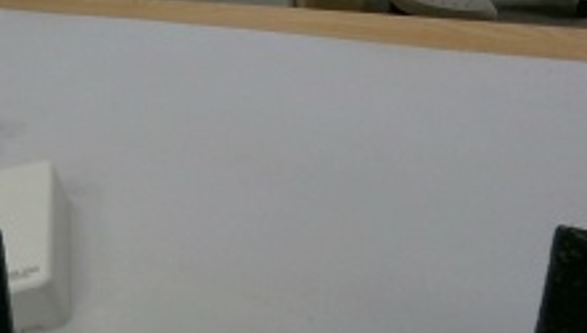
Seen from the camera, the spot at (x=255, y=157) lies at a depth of 11.8 in.
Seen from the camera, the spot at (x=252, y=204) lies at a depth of 10.5 in.
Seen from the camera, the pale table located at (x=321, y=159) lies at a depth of 11.6 in.
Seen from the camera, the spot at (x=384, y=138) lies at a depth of 12.1 in.
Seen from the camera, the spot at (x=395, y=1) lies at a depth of 74.5 in.
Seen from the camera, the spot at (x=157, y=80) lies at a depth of 14.9 in.
